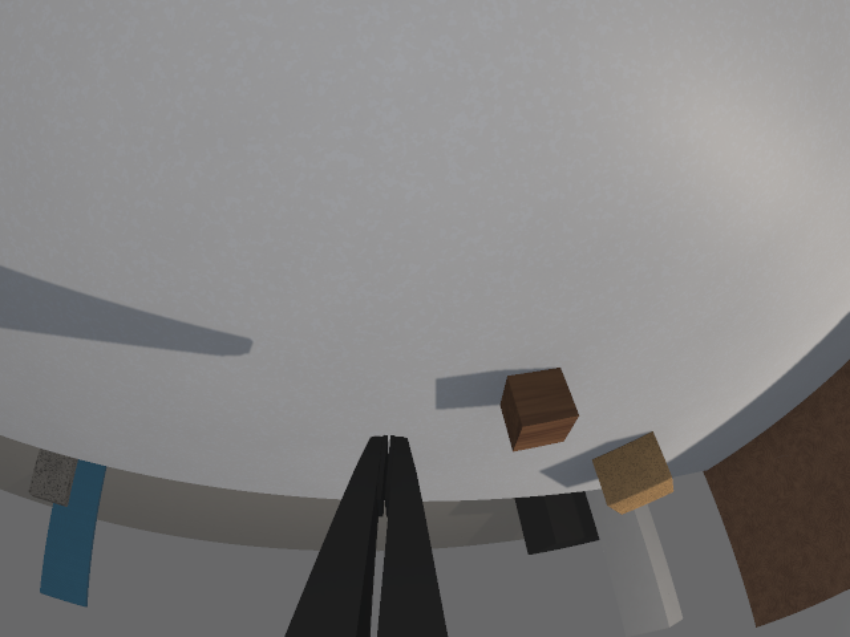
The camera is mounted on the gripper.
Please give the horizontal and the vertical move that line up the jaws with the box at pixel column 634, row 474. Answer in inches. right by 7.0 in and down by 5.5 in
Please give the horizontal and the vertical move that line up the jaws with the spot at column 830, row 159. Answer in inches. right by 7.6 in and up by 4.4 in
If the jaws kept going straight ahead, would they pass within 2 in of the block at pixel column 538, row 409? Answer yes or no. no
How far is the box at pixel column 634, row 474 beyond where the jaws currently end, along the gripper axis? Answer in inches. about 3.6 in
